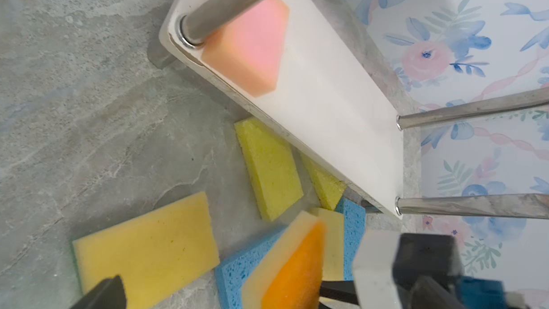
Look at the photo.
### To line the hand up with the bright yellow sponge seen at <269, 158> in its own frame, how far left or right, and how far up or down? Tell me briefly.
Move the gripper 0.1 inches right and 4.9 inches down.

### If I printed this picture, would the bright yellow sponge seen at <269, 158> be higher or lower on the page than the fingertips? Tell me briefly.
In the picture, the bright yellow sponge seen at <269, 158> appears higher than the fingertips.

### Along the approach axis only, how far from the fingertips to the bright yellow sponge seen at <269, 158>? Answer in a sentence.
Counting only the direction the gripper points, the bright yellow sponge seen at <269, 158> is ahead of the jaw tips by 10.2 inches.

